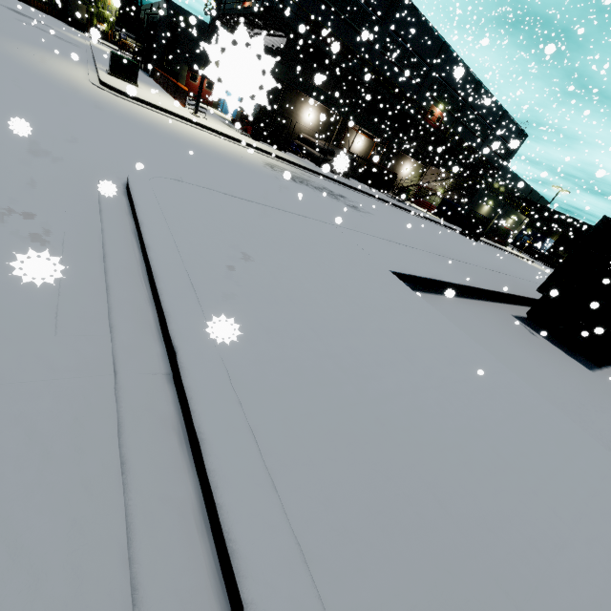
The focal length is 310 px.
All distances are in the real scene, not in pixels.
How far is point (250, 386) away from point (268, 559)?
1.18 metres

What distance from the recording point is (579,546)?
102 inches

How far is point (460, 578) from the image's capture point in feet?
6.34

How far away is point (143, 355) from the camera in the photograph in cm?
257

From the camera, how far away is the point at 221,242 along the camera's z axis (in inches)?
182

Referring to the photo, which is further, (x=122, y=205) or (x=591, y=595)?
(x=122, y=205)

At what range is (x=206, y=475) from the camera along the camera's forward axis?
187 cm

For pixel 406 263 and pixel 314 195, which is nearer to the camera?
pixel 406 263

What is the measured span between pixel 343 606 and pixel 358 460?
35.4 inches

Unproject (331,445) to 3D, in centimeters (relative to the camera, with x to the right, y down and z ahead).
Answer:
(20, 109, 238)

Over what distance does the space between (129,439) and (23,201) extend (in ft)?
12.2

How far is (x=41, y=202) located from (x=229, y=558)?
15.4 feet

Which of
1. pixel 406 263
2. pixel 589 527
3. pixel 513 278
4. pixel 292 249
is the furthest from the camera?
pixel 513 278

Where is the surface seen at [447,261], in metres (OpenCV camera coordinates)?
(5.73, -1.79, 12.34)

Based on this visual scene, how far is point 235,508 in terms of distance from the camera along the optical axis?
1696mm

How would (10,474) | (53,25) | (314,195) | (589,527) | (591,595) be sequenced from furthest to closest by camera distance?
(53,25)
(314,195)
(589,527)
(591,595)
(10,474)

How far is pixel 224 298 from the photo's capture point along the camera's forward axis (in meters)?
3.45

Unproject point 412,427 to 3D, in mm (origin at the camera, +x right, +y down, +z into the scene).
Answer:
(1038, 1176, 2951)

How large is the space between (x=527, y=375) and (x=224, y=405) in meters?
7.23

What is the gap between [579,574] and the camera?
2344 mm

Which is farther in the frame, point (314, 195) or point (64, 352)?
point (314, 195)

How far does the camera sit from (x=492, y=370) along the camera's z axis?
4906 millimetres

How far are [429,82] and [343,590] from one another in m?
42.7
